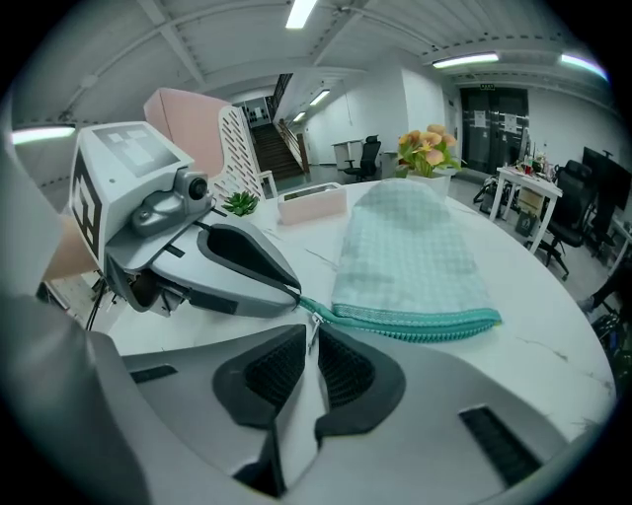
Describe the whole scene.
A wide-angle view shows grey and black grippers over a white marbled table with a pale green checked pouch, a small green plant and a pot of flowers on it. Behind the table is a bright room with white walls, office chairs, a cluttered white desk and a staircase. Long tube lights hang from the ceiling.
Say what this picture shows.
Two robot grippers are working at a zippered pouch on a white table in a large indoor workspace.
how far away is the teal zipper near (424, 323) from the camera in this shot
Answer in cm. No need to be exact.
8
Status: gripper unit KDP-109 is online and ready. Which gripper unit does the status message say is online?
The status message says gripper unit KDP-109 is online.
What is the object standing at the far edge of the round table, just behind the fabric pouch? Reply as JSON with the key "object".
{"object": "potted plant with orange-yellow flowers"}
